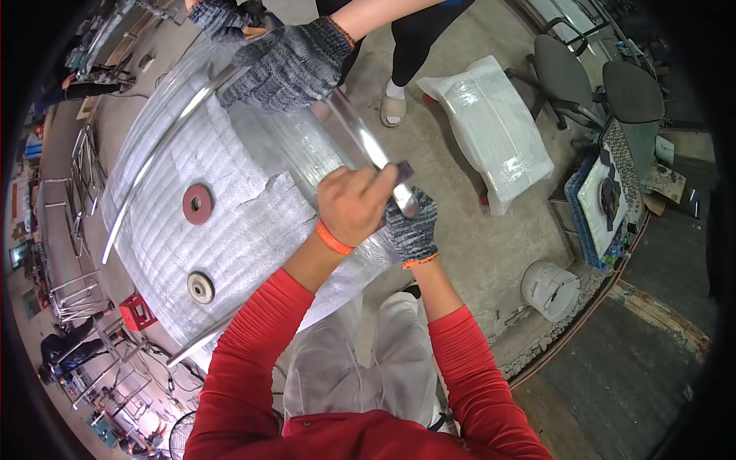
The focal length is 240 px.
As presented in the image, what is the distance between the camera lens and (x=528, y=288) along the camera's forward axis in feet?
3.891

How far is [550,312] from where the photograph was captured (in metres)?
1.176

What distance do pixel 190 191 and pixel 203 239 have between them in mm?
105

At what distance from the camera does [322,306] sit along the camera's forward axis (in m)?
0.441

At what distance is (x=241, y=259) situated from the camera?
0.406 meters

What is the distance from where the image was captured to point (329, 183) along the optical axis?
0.276 m

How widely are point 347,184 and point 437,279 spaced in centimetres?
19.2

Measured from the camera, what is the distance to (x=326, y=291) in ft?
1.418

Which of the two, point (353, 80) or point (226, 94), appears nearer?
point (226, 94)

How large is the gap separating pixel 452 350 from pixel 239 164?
0.448 meters

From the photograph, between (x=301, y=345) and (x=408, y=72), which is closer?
(x=301, y=345)

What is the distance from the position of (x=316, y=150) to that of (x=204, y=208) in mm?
247

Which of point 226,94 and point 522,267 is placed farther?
point 522,267

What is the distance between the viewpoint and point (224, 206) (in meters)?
0.384

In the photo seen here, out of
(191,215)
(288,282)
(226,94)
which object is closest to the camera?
(226,94)

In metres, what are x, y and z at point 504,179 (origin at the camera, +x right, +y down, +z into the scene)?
(0.653, -0.298, 0.932)

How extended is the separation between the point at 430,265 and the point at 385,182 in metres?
0.159

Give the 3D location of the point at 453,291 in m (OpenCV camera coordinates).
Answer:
(0.138, 0.075, 0.344)

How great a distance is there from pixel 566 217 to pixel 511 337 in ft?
2.867

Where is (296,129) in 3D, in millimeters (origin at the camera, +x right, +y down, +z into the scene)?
(-117, -194, 357)

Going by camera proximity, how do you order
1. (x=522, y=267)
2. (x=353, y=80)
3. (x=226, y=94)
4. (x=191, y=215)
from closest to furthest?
1. (x=226, y=94)
2. (x=191, y=215)
3. (x=353, y=80)
4. (x=522, y=267)

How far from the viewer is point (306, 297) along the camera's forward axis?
0.963 ft

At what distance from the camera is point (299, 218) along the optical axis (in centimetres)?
38.7
